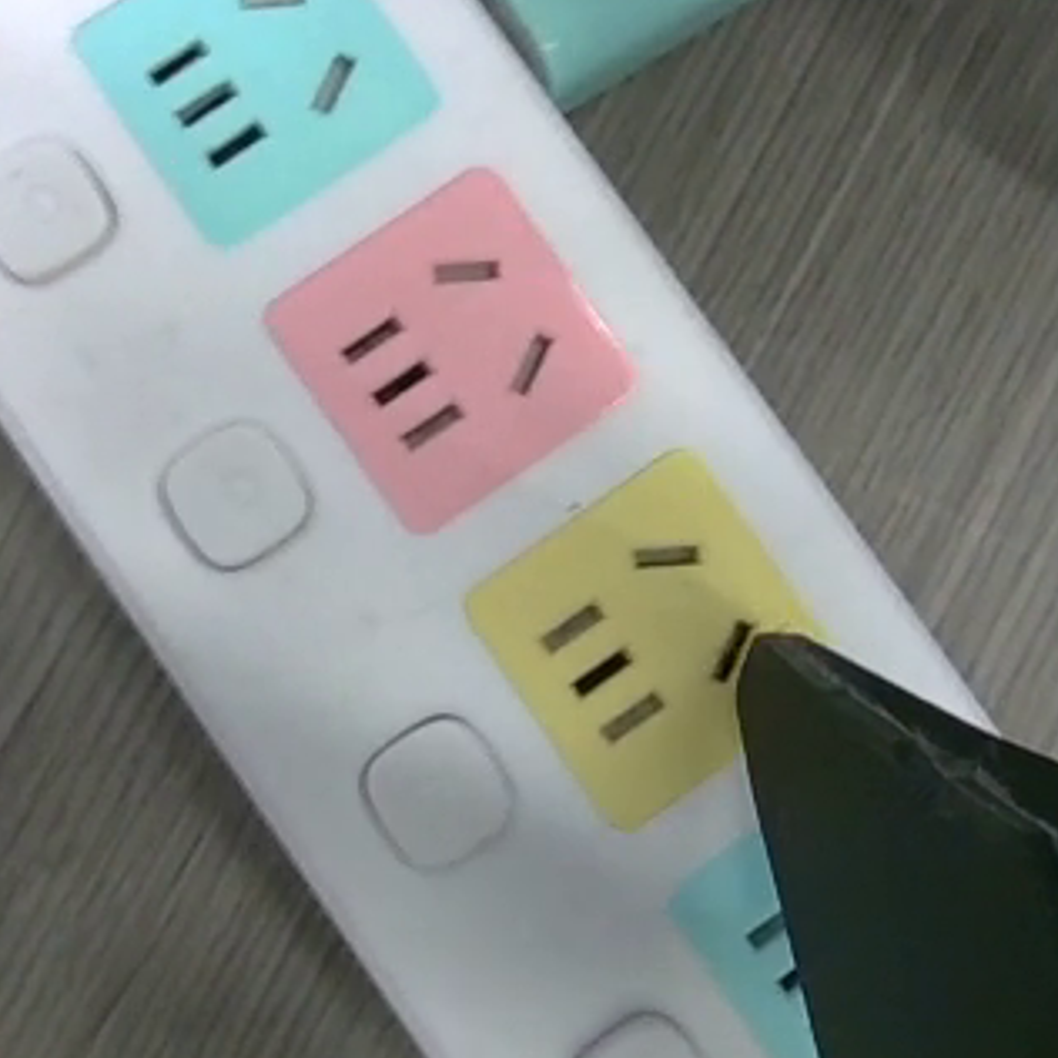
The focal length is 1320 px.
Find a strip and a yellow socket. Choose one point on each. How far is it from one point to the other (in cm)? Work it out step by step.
Strip: pixel (319, 453), depth ≈ 15.6 cm
Yellow socket: pixel (627, 637), depth ≈ 15.5 cm
Gap in the image plane ≈ 4.2 cm
Depth gap = 15.6 - 15.5 = 0.1 cm
Distance = sqrt(gap in the image plane^2 + depth gap^2) = sqrt(4.2^2 + 0.1^2) = 4.2 cm
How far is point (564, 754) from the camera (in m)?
0.154
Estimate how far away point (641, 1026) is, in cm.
15.1
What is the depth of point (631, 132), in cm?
19.2
